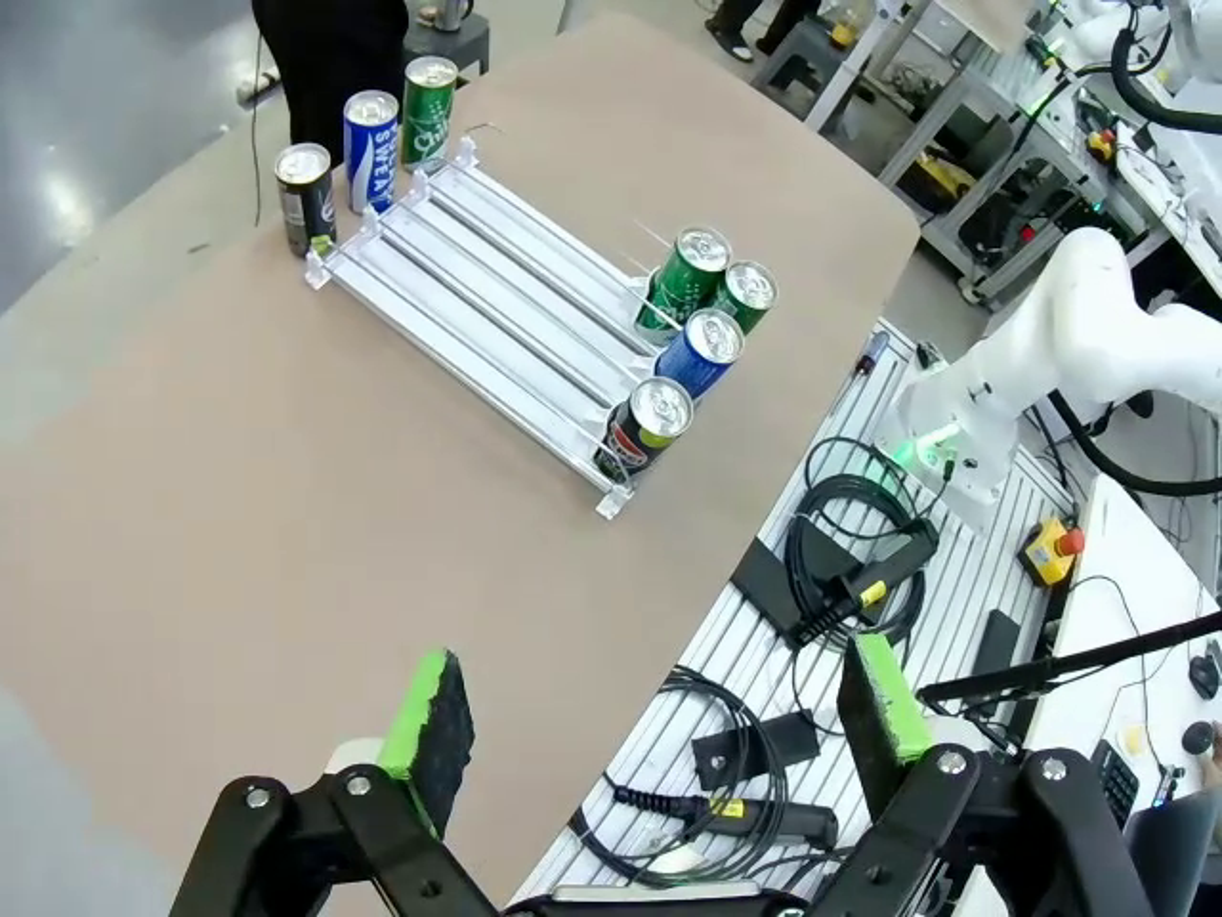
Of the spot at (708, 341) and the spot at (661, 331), the spot at (661, 331) is lower.
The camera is 23 in above the table.
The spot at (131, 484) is 0 in above the table.
